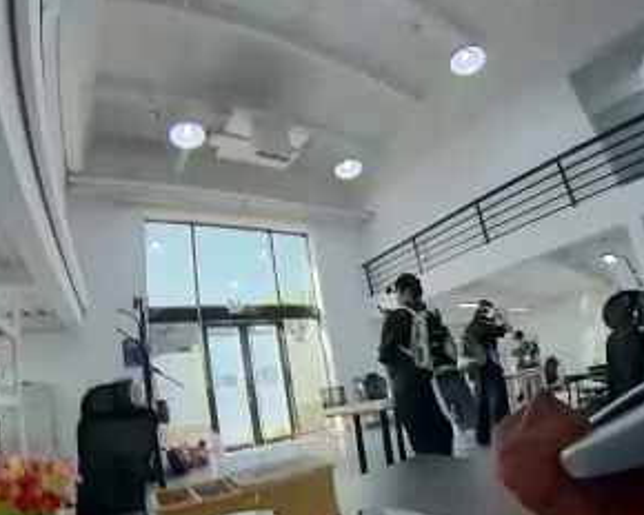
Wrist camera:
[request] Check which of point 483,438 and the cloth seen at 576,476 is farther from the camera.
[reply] Point 483,438.
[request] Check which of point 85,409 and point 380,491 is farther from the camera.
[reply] Point 85,409.
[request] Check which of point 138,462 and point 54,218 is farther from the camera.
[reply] Point 54,218.
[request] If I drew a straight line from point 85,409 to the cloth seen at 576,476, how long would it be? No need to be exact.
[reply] 1822 millimeters.
